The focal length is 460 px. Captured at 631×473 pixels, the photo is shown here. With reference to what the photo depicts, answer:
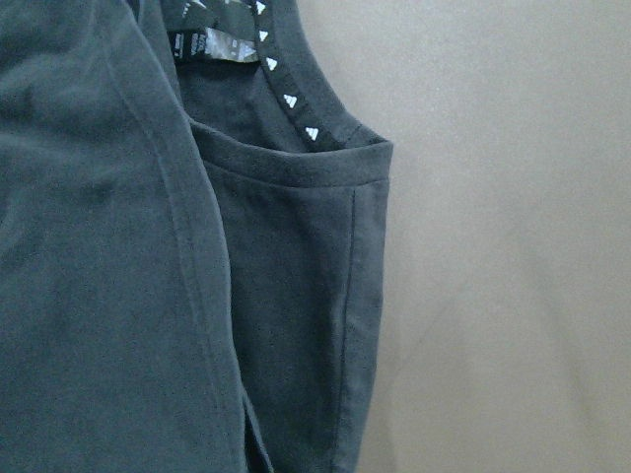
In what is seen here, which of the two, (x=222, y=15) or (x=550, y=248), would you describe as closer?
(x=550, y=248)

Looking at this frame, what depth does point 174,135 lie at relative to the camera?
181 millimetres

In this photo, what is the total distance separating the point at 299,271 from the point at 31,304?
114 mm

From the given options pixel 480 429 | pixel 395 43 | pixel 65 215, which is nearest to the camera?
pixel 480 429

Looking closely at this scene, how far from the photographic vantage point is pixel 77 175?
0.20m

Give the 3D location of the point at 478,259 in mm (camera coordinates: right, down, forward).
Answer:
(67, 10, 190)

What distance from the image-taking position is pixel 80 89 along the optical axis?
20.2cm

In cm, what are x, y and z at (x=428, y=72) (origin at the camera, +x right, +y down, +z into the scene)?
(5.2, -7.6, 21.2)

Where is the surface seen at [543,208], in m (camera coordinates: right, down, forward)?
(0.096, -0.011, 0.193)

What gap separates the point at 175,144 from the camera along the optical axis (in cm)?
18.1

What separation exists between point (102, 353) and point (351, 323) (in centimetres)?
10.1

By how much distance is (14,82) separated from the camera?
21.3 centimetres

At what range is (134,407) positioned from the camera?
0.579ft

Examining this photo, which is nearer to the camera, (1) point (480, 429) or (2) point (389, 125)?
(1) point (480, 429)

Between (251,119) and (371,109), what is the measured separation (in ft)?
0.18

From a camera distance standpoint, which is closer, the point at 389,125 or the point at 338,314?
the point at 338,314

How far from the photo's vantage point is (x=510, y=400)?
0.18 metres

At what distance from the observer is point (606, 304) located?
18.1cm

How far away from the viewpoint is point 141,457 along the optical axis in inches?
6.81

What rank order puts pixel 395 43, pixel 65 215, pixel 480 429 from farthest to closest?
1. pixel 395 43
2. pixel 65 215
3. pixel 480 429

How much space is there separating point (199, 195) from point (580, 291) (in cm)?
15.6

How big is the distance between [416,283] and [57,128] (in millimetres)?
171
